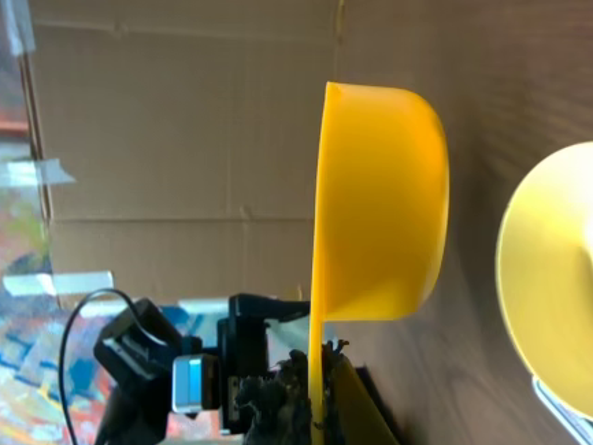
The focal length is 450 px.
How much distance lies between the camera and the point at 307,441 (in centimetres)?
6.4

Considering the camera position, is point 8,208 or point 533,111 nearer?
point 533,111

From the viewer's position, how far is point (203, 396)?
33.3 cm

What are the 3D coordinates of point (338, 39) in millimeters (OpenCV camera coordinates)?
(84, -361, 877)

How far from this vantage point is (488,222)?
0.395 meters

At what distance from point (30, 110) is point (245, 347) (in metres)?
0.723

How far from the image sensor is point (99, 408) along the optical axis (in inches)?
42.87

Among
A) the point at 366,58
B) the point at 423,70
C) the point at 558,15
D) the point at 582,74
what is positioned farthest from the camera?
the point at 366,58

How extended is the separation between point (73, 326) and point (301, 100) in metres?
0.718

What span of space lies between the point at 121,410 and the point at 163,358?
0.239 feet

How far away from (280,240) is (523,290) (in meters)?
0.795

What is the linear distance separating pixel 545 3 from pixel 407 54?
24.9 centimetres

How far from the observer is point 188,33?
2.739 feet

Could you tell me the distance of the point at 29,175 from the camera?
89.5 cm

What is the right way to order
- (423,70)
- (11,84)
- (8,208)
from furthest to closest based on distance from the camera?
1. (8,208)
2. (11,84)
3. (423,70)

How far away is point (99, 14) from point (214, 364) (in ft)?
2.368

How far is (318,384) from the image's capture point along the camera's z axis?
8.0 cm

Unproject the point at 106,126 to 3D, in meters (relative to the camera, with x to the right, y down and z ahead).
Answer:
(-0.373, -0.188, 0.876)

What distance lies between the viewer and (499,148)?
37.7 centimetres

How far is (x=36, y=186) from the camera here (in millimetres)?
905

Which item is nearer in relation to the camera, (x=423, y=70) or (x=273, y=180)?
(x=423, y=70)

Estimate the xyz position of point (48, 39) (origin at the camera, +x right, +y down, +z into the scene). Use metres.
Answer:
(-0.450, -0.333, 0.810)

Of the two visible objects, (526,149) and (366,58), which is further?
(366,58)
